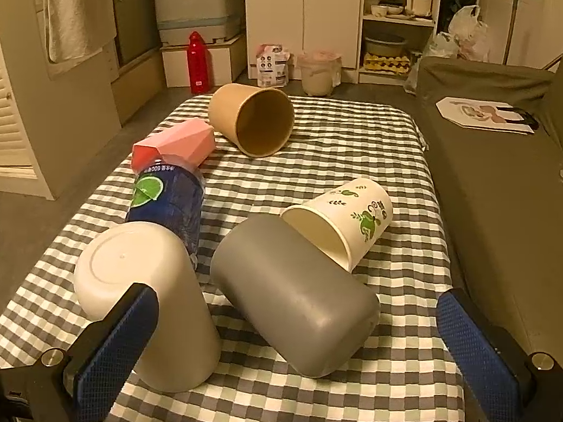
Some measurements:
What's the grasp width for the brown paper cup seen at (255,119)? -> 11.0 cm.
Hey, which is nearer the camera, the white cup seen at (342,221) or the brown paper cup seen at (255,119)? -> The white cup.
Where along the depth axis is the red bottle, counting from the camera? -> 180.9 cm.
